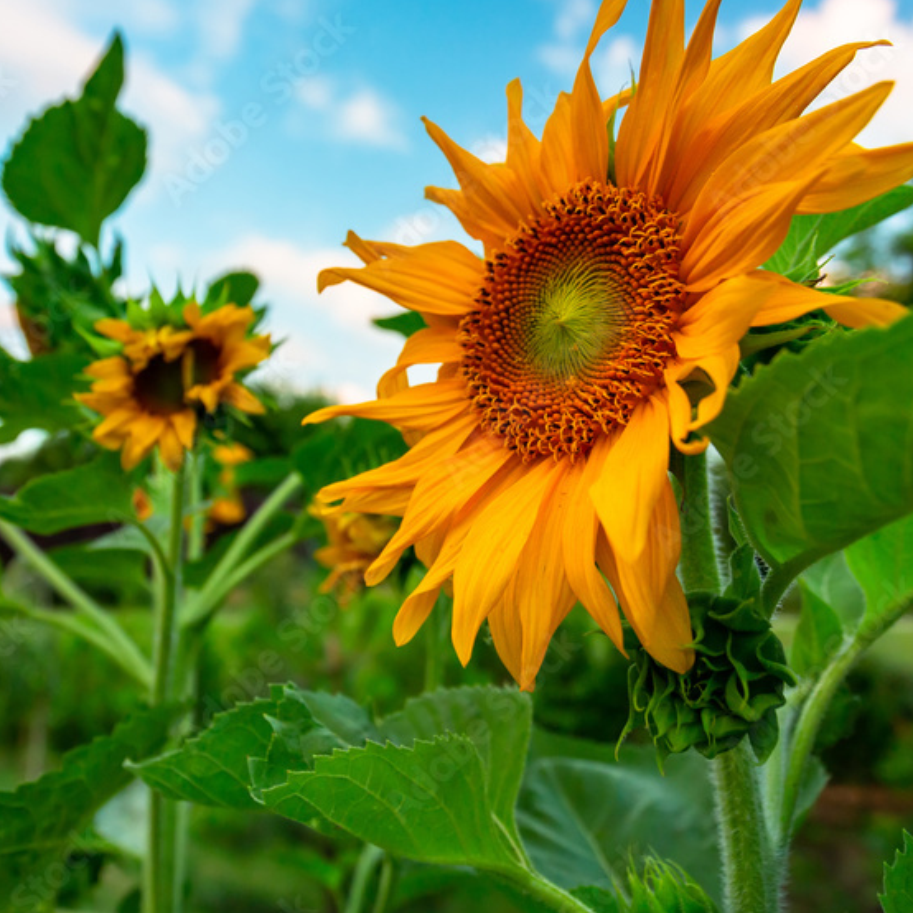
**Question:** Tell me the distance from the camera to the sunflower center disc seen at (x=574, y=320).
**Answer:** 0.267 metres

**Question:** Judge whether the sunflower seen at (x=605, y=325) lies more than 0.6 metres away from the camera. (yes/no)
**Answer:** no

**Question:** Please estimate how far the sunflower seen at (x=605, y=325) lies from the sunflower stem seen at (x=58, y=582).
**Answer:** 0.268 metres

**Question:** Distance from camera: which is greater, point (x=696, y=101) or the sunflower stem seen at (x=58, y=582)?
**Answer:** the sunflower stem seen at (x=58, y=582)

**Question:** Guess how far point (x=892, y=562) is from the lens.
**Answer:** 0.281 metres

